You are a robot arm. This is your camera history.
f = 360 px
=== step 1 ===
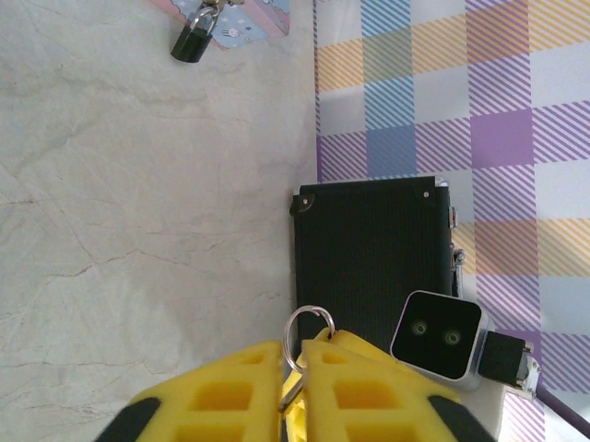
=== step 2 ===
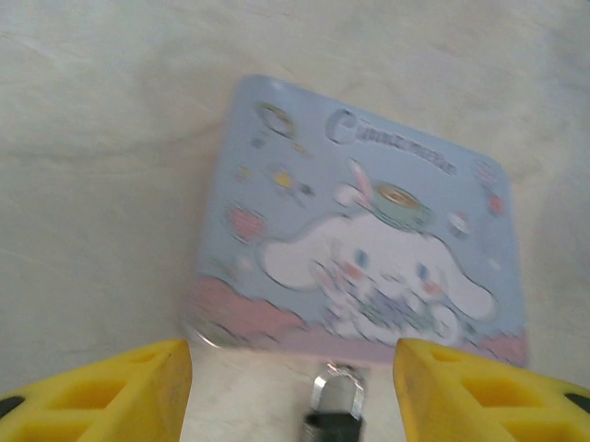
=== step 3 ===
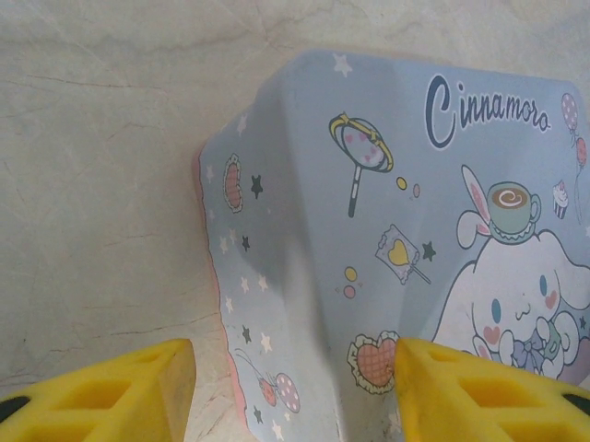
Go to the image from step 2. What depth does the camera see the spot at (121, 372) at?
7.2 cm
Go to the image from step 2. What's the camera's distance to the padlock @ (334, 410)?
21.4 cm
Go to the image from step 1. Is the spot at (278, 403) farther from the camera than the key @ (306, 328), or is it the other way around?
the key @ (306, 328)
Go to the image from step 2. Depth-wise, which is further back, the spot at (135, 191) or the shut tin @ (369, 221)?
the spot at (135, 191)
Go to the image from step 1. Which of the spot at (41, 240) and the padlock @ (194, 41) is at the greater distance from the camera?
the padlock @ (194, 41)
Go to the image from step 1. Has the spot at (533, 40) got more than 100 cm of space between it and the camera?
no
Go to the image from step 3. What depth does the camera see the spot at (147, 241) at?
13.1 cm
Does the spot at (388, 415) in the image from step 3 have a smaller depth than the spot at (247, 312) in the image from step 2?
yes
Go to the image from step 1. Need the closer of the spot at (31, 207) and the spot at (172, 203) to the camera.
the spot at (31, 207)
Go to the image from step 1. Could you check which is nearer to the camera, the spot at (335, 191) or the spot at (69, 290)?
the spot at (69, 290)
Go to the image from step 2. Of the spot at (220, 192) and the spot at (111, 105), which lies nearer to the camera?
the spot at (220, 192)
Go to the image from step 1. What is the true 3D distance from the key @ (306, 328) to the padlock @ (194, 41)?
37.7 cm
